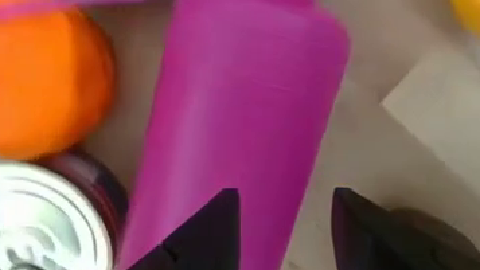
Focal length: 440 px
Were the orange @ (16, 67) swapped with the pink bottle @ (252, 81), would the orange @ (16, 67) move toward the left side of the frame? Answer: No
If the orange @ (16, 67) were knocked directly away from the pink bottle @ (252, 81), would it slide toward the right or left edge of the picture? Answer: Left
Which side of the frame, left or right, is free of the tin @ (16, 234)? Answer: Right
